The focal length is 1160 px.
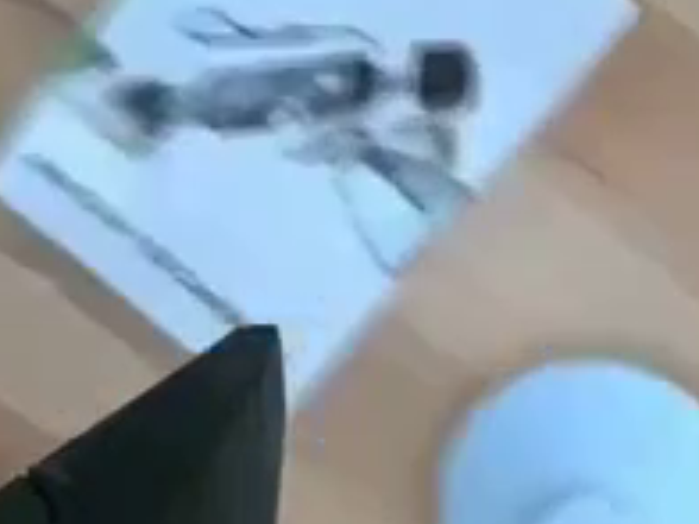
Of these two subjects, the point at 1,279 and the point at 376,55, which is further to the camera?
the point at 1,279

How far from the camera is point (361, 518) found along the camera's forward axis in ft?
0.901

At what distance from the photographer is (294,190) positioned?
240 mm

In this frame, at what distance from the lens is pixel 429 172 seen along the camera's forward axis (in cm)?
23.4

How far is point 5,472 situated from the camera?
289 mm

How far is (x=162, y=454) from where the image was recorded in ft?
0.260

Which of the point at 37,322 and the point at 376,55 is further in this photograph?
the point at 37,322

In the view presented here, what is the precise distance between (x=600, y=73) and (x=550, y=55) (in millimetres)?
19

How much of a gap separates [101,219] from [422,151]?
0.070 metres

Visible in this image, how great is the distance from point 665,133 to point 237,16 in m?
0.091

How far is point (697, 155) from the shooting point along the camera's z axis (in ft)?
0.779

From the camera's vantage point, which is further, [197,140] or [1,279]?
[1,279]

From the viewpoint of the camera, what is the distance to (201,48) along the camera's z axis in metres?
0.235

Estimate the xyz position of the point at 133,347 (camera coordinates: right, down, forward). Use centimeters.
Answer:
(-4.9, 1.9, 27.4)

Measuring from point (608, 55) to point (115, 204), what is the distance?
0.107m

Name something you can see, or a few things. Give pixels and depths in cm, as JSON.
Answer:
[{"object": "white printed card", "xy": [315, 90], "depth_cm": 23.3}]

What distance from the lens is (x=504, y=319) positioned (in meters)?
0.255

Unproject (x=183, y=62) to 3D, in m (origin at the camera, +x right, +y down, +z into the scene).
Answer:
(-0.033, -0.041, 0.237)
